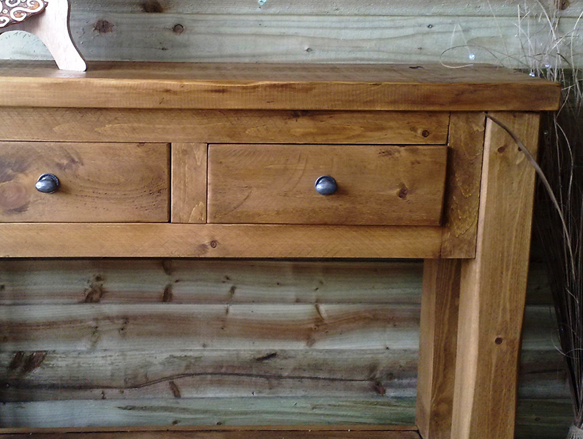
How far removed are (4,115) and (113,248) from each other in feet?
1.03

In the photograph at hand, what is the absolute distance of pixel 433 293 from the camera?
1785mm

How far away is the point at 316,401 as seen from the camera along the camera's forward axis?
1.98 m

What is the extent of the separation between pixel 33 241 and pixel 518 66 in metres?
1.21

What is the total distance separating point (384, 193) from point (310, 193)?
0.14 meters

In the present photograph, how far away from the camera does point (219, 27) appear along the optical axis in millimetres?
1729

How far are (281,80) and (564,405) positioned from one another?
1.27 meters

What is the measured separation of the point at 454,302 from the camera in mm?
1774

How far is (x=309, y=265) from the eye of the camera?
1894mm

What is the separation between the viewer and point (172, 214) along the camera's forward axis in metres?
1.37

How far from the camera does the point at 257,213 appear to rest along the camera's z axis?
1.39m

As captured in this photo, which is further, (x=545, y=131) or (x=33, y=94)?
(x=545, y=131)

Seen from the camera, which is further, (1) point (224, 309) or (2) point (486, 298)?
(1) point (224, 309)

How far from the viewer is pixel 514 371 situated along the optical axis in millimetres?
1530

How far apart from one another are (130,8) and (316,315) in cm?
90

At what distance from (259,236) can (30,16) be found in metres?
0.66

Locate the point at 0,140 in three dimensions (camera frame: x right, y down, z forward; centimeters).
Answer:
(-53, -14, 130)

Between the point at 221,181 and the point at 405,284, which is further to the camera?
the point at 405,284

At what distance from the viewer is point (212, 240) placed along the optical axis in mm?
1390

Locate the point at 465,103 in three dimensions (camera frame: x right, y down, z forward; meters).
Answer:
(0.32, -0.21, 1.38)

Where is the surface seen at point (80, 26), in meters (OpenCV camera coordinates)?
(-0.50, -0.45, 1.68)

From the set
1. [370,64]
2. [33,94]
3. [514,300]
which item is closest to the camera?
[33,94]

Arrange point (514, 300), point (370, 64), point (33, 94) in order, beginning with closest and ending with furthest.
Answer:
point (33, 94) → point (514, 300) → point (370, 64)
